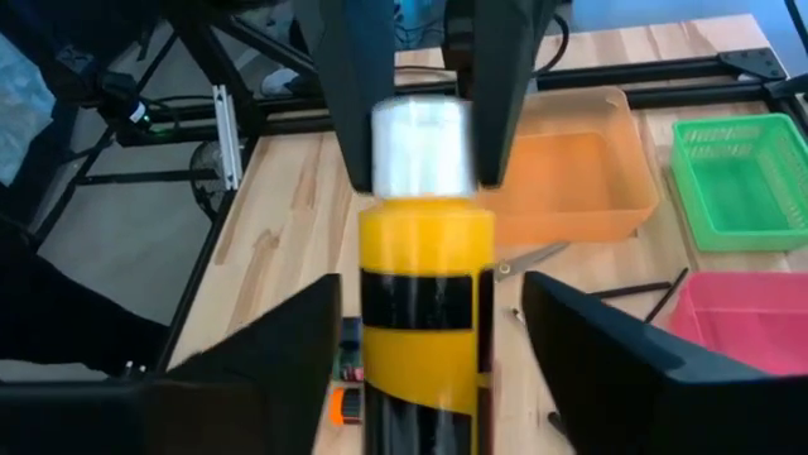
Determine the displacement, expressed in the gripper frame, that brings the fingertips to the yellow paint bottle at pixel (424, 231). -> left: 0.2 in, up: 0.9 in and back: 0.5 in
